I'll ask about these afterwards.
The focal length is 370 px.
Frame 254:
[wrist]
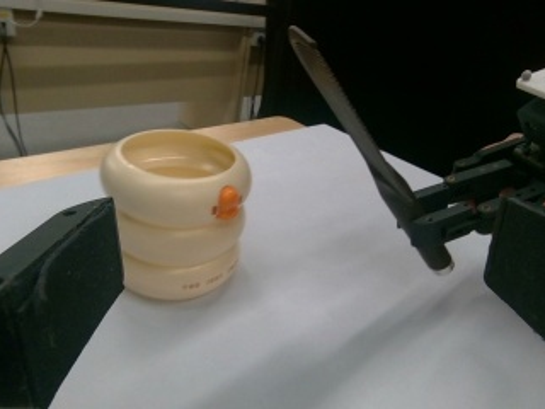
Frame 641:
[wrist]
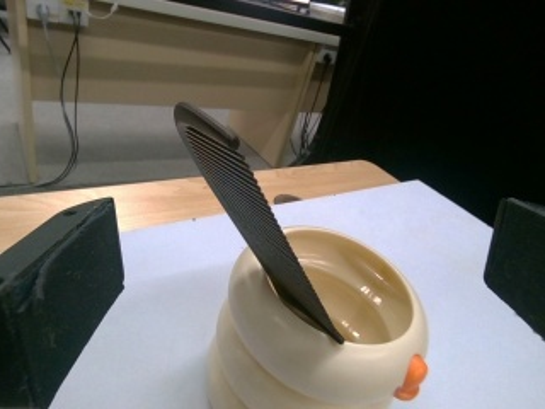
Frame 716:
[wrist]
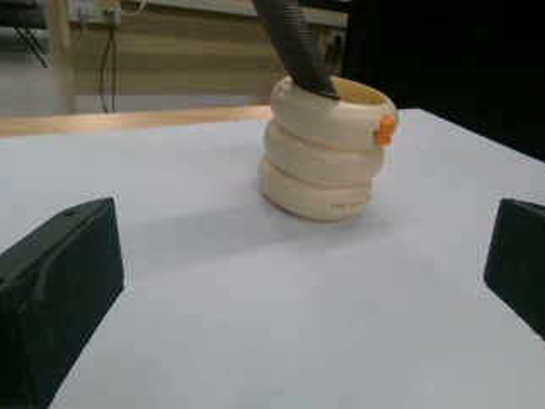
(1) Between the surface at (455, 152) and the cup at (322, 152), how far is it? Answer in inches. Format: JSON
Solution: {"answer_in": 13.0}
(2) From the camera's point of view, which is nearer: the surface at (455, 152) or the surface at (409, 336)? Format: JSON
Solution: {"answer": "surface at (409, 336)"}
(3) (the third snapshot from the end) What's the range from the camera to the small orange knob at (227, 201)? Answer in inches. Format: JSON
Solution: {"answer_in": 9.2}
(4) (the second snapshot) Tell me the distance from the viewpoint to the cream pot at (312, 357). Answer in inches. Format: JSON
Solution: {"answer_in": 6.0}
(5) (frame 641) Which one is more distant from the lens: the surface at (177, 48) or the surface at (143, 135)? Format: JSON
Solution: {"answer": "surface at (143, 135)"}
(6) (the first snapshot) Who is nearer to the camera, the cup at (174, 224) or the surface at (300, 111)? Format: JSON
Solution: {"answer": "cup at (174, 224)"}
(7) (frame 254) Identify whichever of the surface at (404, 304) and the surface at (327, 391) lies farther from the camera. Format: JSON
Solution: {"answer": "surface at (404, 304)"}
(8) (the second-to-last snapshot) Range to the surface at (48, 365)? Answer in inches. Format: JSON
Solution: {"answer_in": 2.5}
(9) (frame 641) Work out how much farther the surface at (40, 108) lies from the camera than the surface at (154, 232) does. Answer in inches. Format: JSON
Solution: {"answer_in": 59.9}
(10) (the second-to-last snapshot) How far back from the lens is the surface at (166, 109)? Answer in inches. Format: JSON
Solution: {"answer_in": 92.3}
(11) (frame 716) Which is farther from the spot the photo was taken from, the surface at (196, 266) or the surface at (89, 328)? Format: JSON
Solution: {"answer": "surface at (196, 266)"}
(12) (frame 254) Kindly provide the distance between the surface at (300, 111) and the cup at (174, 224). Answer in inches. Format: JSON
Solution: {"answer_in": 55.3}
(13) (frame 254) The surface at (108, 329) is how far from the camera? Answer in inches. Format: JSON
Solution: {"answer_in": 9.6}
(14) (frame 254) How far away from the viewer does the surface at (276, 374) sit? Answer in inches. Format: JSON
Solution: {"answer_in": 9.3}
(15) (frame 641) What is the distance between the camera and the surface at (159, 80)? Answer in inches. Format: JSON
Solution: {"answer_in": 57.4}
